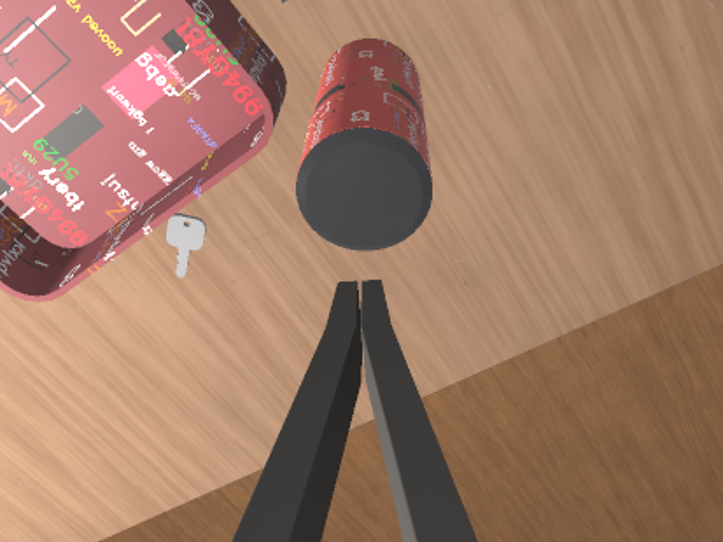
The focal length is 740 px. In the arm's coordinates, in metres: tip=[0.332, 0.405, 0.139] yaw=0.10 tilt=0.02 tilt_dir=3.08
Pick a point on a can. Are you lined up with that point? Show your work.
Can: pixel (366, 149)
Spot straight below the gripper: (370, 146)
Offset right in the picture ≈ -0.001 m
Offset up in the picture ≈ -0.001 m
Picture right, in the arm's axes = (cos(yaw), sin(yaw)) = (cos(0.10), sin(0.10)) = (0.995, 0.100)
Picture up, in the arm's axes = (-sin(yaw), cos(yaw)) = (-0.100, 0.995)
Move = offset right * picture right + offset up * picture up = -0.001 * (0.995, 0.100) + (-0.001) * (-0.100, 0.995) = (-0.001, -0.001) m
New position = tip + move = (0.332, 0.405) + (-0.001, -0.001) = (0.331, 0.404) m
Length of the move = sqrt((-0.001)^2 + (-0.001)^2) = 0.001 m
Lined up (within 0.02 m)? 0.001 < 0.02, so yes
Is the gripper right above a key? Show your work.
Key: pixel (184, 238)
Spot straight below the gripper: (370, 146)
Offset right in the picture ≈ -0.120 m
Offset up in the picture ≈ -0.108 m
Picture right, in the arm's axes = (cos(yaw), sin(yaw)) = (cos(0.10), sin(0.10)) = (0.995, 0.100)
Picture up, in the arm's axes = (-sin(yaw), cos(yaw)) = (-0.100, 0.995)
Move = offset right * picture right + offset up * picture up = -0.120 * (0.995, 0.100) + (-0.108) * (-0.100, 0.995) = (-0.109, -0.119) m
New position = tip + move = (0.332, 0.405) + (-0.109, -0.119) = (0.223, 0.286) m
Length of the move = sqrt((-0.109)^2 + (-0.119)^2) = 0.161 m
Lined up (within 0.02 m)? 0.161 >= 0.02, so no
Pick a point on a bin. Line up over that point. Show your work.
Bin: pixel (30, 44)
Spot straight below the gripper: (370, 146)
Offset right in the picture ≈ -0.178 m
Offset up in the picture ≈ 0.012 m
Picture right, in the arm's axes = (cos(yaw), sin(yaw)) = (cos(0.10), sin(0.10)) = (0.995, 0.100)
Picture up, in the arm's axes = (-sin(yaw), cos(yaw)) = (-0.100, 0.995)
Move = offset right * picture right + offset up * picture up = -0.178 * (0.995, 0.100) + 0.012 * (-0.100, 0.995) = (-0.178, -0.006) m
New position = tip + move = (0.332, 0.405) + (-0.178, -0.006) = (0.154, 0.399) m
Length of the move = sqrt((-0.178)^2 + (-0.006)^2) = 0.178 m
Already lined up (within 0.02 m)? 0.178 >= 0.02, so no
